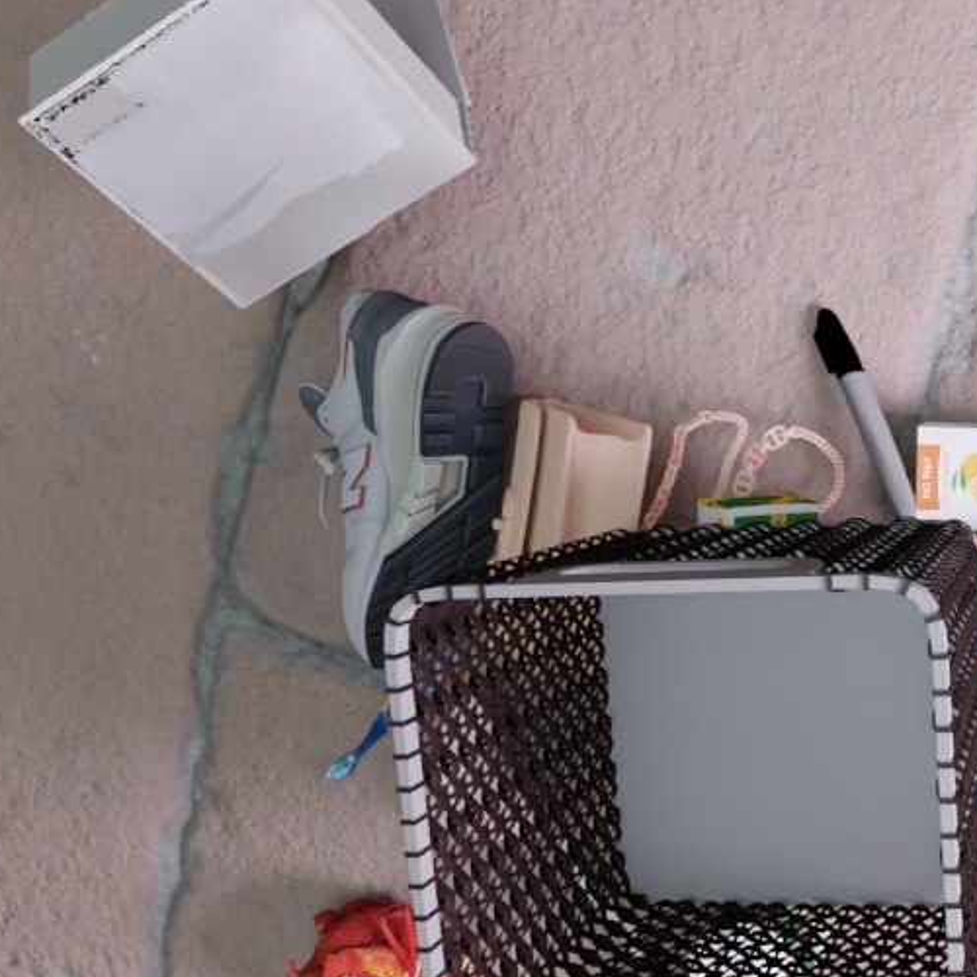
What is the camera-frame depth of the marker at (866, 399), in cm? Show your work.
Edge pixels: (817, 309), (913, 519)
Actual size parallel to the image plane ≈ 13.2 cm
Size in pixels = √((913 − 817)² + (519 − 309)²) = 231 px
Focal length ≈ 1790 px
Depth = focal length × actual size / size in pixels = 1790 × 13.2 / 231 = 102.3 cm
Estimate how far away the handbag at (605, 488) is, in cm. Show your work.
Edge pixels: (495, 520), (845, 468)
Actual size parallel to the image plane ≈ 21.3 cm
Size in pixels = √((845 − 495)² + (520 − 468)²) = 354 px
Depth = focal length × actual size / size in pixels = 1790 × 21.3 / 354 = 107.7 cm
